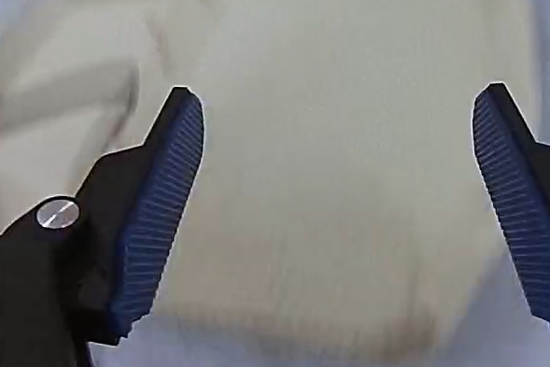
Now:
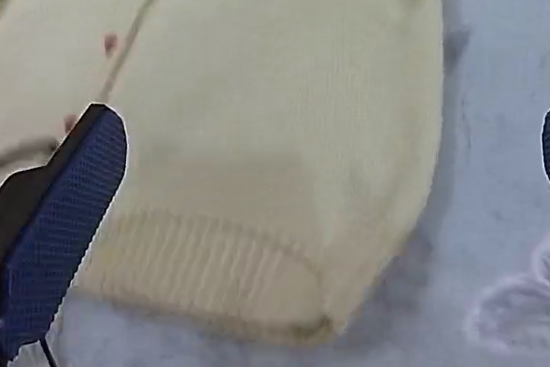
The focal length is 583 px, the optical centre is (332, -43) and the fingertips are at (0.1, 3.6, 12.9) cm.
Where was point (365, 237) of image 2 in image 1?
[454, 254]
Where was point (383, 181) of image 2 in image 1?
[467, 194]
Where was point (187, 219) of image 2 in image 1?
[254, 232]
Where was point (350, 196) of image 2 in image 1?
[435, 209]
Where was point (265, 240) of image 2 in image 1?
[343, 255]
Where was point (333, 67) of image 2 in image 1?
[410, 69]
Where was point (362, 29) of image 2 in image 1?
[438, 28]
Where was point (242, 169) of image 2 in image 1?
[315, 177]
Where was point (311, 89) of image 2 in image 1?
[387, 92]
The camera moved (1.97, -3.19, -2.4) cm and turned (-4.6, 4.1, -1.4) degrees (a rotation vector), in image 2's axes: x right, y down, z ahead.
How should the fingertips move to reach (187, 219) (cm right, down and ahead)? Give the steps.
In image 1: (254, 232)
Lens distortion: too large to triangulate
Depth by eye ~ 29.3 cm
Right of the camera ~ -8.1 cm
Down from the camera ~ 14.6 cm
From the fingertips = (right, down, depth) - fingertips = (-8.1, 14.6, 29.3) - (0.1, 3.6, 12.9) = (-8.2, 11.0, 16.4) cm
Would closing now pinch that exact spot? no
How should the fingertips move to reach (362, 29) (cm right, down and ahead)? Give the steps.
In image 1: (438, 28)
Lens distortion: small
With the camera's turn undone = (438, 28) rotated by (4.6, -4.1, 1.4) degrees = (394, -18)
Disparity in y = -18 - 29 = -47 px
Pixels from centre = -18 - (-43) = 25 px
Depth = (focal length * move down - pixels from centre * move ahead) / disparity = (583 * (-3.19) - 25 * (-2.4)) / (-47) = (-1859.77 - (-60)) / (-47) = -1799.77 / (-47) = 38.3 cm
Right of the camera = (x - centre x) * depth / focal length = (362 - 332) * 38.3 / 583 = 2.0 cm
Down from the camera = (y - centre y) * depth / focal length = (29 - (-43)) * 38.3 / 583 = 4.7 cm
From the fingertips = (right, down, depth) - fingertips = (2.0, 4.7, 38.3) - (0.1, 3.6, 12.9) = (1.9, 1.1, 25.4) cm
Would closing now pinch that exact spot? no
